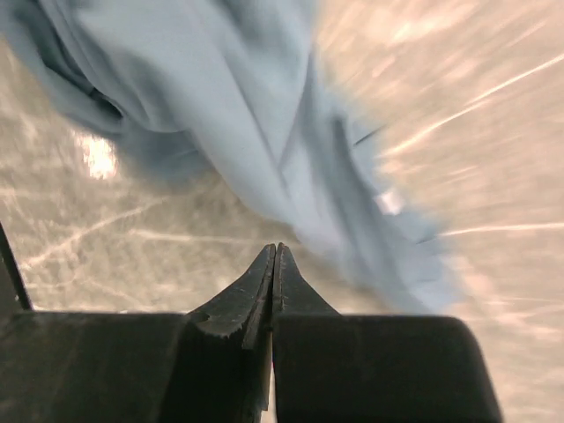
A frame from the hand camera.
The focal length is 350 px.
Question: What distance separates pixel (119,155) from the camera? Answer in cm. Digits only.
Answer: 33.3

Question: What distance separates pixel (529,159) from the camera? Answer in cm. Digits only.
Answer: 44.1

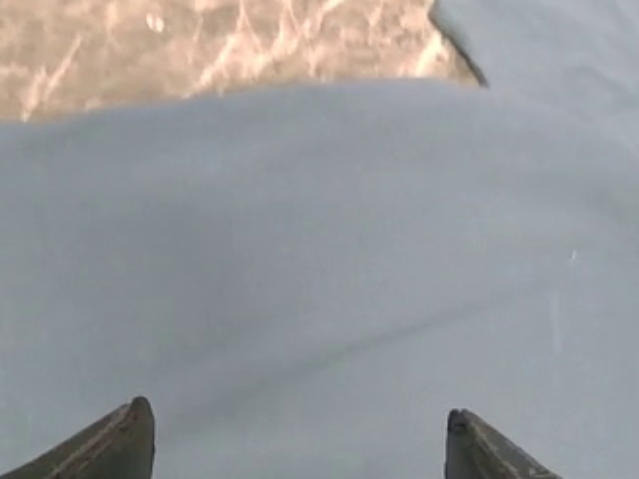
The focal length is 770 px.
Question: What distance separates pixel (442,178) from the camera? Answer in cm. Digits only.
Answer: 39.0

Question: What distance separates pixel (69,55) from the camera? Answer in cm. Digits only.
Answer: 33.1

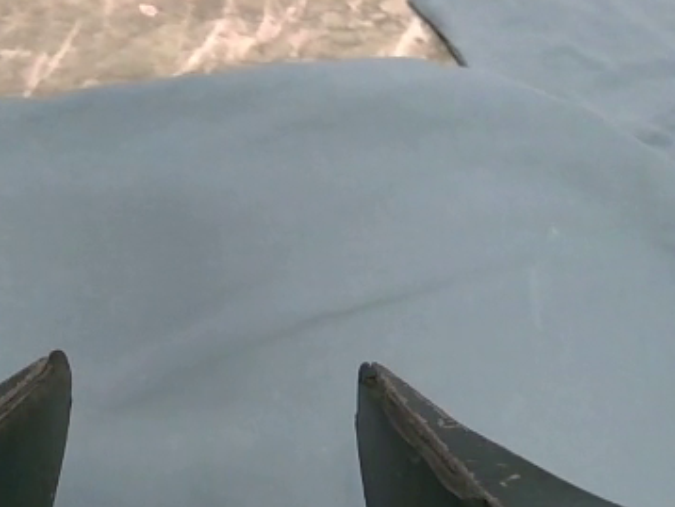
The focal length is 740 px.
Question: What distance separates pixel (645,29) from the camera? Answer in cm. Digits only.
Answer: 48.3

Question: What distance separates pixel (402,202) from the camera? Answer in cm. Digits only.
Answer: 38.2

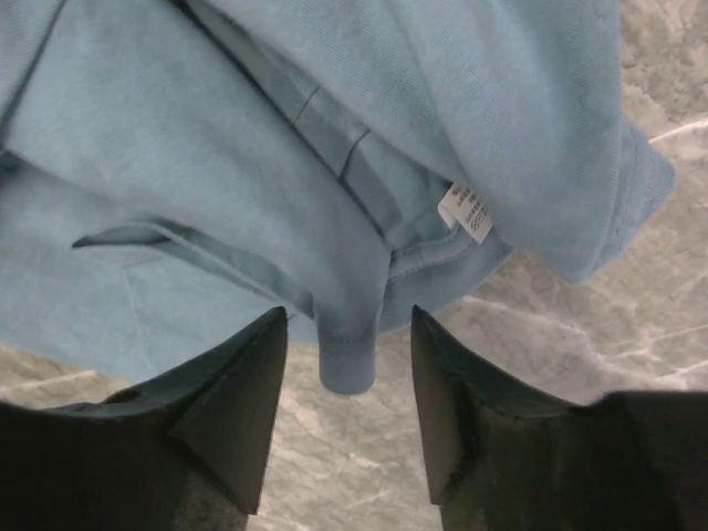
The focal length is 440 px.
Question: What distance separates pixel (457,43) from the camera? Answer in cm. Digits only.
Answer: 9.8

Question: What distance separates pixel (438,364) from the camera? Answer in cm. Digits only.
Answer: 9.3

